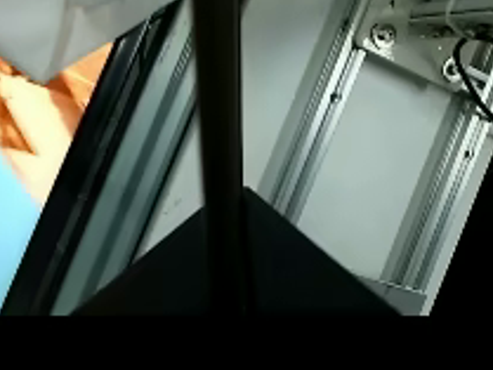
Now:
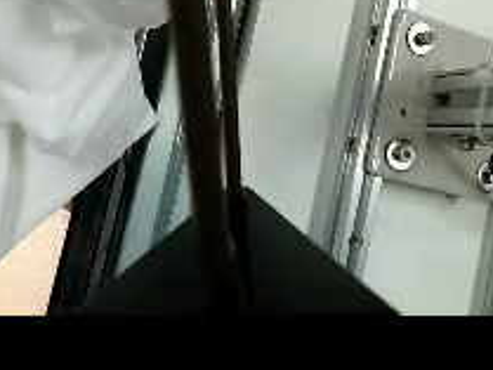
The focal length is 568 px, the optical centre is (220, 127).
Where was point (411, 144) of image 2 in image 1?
[393, 29]
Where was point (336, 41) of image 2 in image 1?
out of view
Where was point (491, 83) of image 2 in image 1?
out of view
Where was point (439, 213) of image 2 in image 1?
[408, 95]
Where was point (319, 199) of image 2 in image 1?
[314, 62]
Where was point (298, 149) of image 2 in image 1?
[304, 19]
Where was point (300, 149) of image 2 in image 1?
[306, 19]
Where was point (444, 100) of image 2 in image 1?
out of view
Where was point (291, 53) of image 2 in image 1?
out of view
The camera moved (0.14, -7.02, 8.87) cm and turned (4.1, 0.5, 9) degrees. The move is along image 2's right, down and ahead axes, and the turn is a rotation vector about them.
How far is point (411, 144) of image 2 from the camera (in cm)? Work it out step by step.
Same point in image 1: (393, 29)
Lens distortion: small
Without the rotation = (393, 29) rotated by (-4.1, -0.5, -9) degrees = (372, 45)
Disparity in y = 45 - 144 = -99 px
Pixels from centre = 45 - 127 = -82 px
Depth = (focal length * move down - pixels from centre * move ahead) / disparity = (568 * (-7.02) - (-82) * 8.87) / (-99) = (-3987.36 - (-727.34)) / (-99) = -3260.02 / (-99) = 32.9 cm
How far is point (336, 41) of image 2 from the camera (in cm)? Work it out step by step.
Same point in image 1: out of view, so can't triangulate
Estimated depth ≈ 33.4 cm
